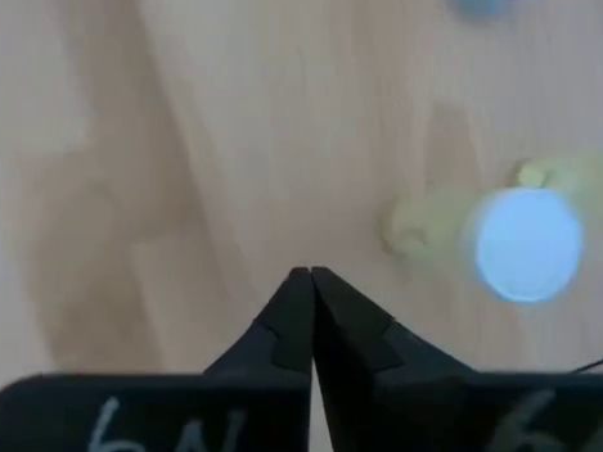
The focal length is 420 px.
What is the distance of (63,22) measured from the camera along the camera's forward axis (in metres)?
0.172

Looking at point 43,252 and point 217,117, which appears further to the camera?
point 43,252

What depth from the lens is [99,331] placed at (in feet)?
0.604

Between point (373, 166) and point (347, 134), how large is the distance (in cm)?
1.5

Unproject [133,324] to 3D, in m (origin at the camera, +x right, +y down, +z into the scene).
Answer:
(-0.078, 0.046, 0.187)

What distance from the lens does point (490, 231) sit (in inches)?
3.99

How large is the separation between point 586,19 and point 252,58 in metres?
0.131

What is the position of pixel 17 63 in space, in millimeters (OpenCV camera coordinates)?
(-124, -71, 169)

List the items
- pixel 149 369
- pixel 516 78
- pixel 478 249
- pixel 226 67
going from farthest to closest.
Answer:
pixel 149 369
pixel 516 78
pixel 226 67
pixel 478 249

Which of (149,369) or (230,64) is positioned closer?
(230,64)

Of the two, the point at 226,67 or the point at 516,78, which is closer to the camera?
the point at 226,67

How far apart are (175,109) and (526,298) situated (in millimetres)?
120

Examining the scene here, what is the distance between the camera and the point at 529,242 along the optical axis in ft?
0.334

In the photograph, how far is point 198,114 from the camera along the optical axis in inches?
5.65

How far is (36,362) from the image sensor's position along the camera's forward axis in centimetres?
17.9

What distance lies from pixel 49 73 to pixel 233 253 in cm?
11.8

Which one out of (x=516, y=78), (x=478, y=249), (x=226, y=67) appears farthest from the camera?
(x=516, y=78)

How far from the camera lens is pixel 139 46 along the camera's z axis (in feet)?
0.587

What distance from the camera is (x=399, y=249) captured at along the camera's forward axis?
159mm

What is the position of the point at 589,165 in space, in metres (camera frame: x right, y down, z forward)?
(0.113, -0.024, 0.173)

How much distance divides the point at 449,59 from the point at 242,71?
0.078 metres

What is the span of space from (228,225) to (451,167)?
0.087 m

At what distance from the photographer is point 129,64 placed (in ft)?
0.585
